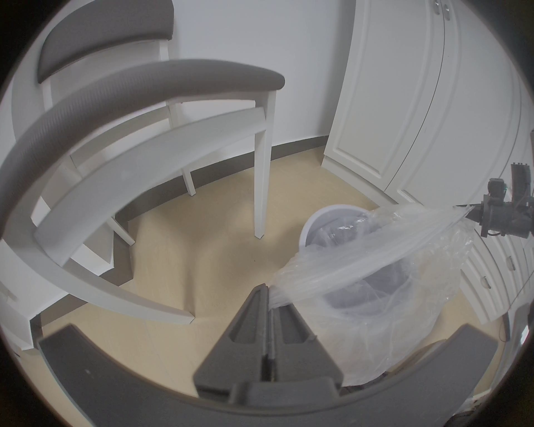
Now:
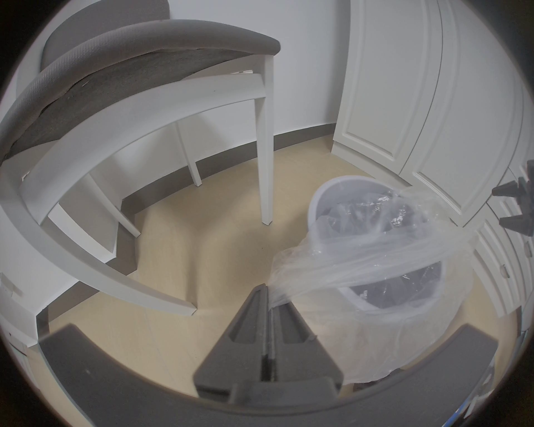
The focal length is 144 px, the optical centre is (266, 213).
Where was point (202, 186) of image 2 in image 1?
[195, 196]
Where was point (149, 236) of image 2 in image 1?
[144, 245]
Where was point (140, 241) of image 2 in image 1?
[135, 249]
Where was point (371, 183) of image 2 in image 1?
[355, 211]
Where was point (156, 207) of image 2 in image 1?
[149, 215]
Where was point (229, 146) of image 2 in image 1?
[224, 157]
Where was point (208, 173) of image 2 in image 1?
[202, 183]
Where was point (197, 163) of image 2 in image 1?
[191, 172]
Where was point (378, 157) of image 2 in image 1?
[366, 173]
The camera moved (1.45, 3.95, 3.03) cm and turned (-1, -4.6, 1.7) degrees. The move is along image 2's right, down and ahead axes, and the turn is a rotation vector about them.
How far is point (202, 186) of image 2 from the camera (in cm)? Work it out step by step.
Same point in image 1: (195, 196)
Lens distortion: too large to triangulate
Depth ≈ 59.6 cm
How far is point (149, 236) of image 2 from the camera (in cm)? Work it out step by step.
Same point in image 1: (144, 245)
Lens distortion: too large to triangulate
Depth ≈ 42.8 cm
